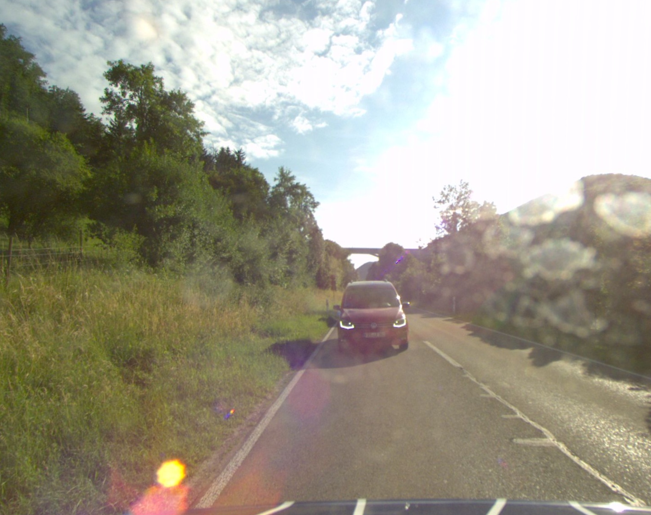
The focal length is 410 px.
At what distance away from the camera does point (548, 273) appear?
56.2 ft

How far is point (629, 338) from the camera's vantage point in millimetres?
12732

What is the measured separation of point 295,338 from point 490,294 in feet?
68.5

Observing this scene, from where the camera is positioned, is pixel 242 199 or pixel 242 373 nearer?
pixel 242 373

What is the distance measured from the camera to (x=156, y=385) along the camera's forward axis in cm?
670

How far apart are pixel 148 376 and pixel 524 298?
19520 mm

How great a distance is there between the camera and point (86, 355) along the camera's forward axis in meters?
6.04

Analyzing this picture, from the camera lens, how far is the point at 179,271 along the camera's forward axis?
47.4ft

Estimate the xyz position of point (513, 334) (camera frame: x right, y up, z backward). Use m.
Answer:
(6.35, -2.58, -13.15)

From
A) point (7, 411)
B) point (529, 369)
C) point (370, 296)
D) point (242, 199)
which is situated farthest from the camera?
point (242, 199)

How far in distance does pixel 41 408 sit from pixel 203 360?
12.2 ft

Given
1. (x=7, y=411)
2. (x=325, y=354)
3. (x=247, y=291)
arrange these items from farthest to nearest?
(x=247, y=291), (x=325, y=354), (x=7, y=411)

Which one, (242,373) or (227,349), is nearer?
(242,373)

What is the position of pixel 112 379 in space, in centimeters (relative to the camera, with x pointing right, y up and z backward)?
(-293, -171, -592)

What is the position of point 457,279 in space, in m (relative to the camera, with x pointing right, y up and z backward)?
(11.89, -1.99, -35.69)

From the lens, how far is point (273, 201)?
30228mm

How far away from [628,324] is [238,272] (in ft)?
54.0

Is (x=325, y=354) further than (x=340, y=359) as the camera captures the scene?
Yes

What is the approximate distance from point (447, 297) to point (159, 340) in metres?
37.1

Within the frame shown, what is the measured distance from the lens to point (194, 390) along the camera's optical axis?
6058 millimetres

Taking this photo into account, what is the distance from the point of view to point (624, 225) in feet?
42.1

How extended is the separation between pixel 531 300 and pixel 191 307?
15904 millimetres

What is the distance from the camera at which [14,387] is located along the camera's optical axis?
4.81 meters
